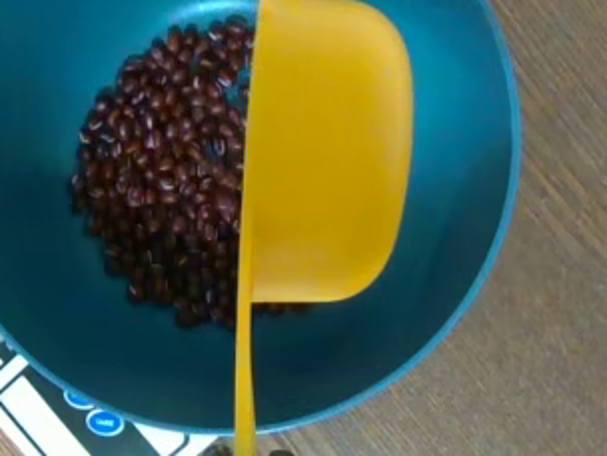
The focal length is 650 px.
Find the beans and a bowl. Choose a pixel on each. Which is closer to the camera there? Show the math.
Beans: pixel (154, 175), depth ≈ 24.2 cm
Bowl: pixel (6, 67), depth ≈ 20.5 cm
Compare the depths: 20.5 < 24.2
Closer: bowl
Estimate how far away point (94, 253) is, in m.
0.241
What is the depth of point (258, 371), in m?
0.220
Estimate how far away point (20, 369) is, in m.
0.270
